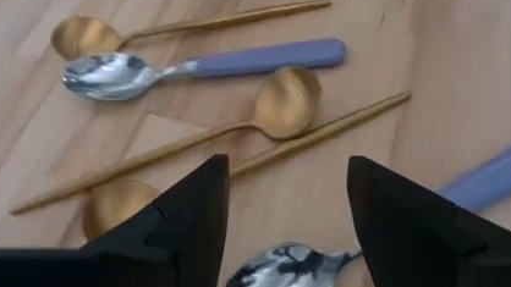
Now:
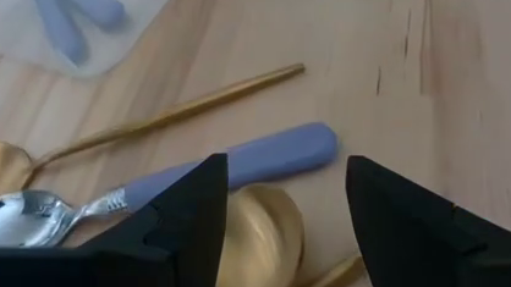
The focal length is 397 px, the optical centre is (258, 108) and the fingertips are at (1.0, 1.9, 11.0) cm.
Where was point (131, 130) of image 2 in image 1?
[198, 25]
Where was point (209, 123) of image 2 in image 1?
[258, 29]
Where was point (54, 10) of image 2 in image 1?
out of view
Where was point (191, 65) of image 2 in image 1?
out of view
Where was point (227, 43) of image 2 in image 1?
out of view
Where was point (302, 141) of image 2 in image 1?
[323, 48]
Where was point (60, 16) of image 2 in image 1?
out of view
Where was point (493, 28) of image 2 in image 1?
out of view
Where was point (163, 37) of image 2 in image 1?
out of view
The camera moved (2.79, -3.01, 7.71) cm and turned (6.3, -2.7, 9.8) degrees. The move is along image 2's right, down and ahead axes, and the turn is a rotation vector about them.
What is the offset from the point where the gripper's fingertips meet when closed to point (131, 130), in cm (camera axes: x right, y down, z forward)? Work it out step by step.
Same point in image 1: (198, 25)
Lens distortion: small
With the camera's turn undone = (198, 25) rotated by (-6.3, 2.7, -9.8) degrees = (208, 79)
Shift in x = 208 - 131 = 77 px
Pixels from centre = 208 - 258 = -50 px
Depth = (focal length × move right - pixels from centre × move ahead) / shift = (397 × 2.79 - (-50) × 7.71) / 77 = (1107.63 - (-385.5)) / 77 = 1493.13 / 77 = 19.4 cm
Right of the camera = (x - centre x) × depth / focal length = (131 - 258) × 19.4 / 397 = -6.2 cm
Down from the camera = (y - centre y) × depth / focal length = (130 - 108) × 19.4 / 397 = 1.1 cm
Offset = (right, down, depth) - fingertips = (-6.2, 1.1, 19.4) - (1.0, 1.9, 11.0) = (-7.2, -0.8, 8.4) cm
Is that point where the fingertips would close? no
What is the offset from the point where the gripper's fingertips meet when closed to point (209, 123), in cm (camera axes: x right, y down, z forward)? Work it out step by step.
Same point in image 1: (258, 29)
Lens distortion: small
With the camera's turn undone = (258, 29) rotated by (-6.3, 2.7, -9.8) degrees = (267, 73)
Shift in x = 267 - 209 = 58 px
Pixels from centre = 267 - 258 = 9 px
Depth = (focal length × move right - pixels from centre × move ahead) / shift = (397 × 2.79 - 9 × 7.71) / 58 = (1107.63 - 69.39) / 58 = 1038.24 / 58 = 17.9 cm
Right of the camera = (x - centre x) × depth / focal length = (209 - 258) × 17.9 / 397 = -2.2 cm
Down from the camera = (y - centre y) × depth / focal length = (123 - 108) × 17.9 / 397 = 0.7 cm
Offset = (right, down, depth) - fingertips = (-2.2, 0.7, 17.9) - (1.0, 1.9, 11.0) = (-3.2, -1.2, 6.9) cm
Is that point where the fingertips would close? no
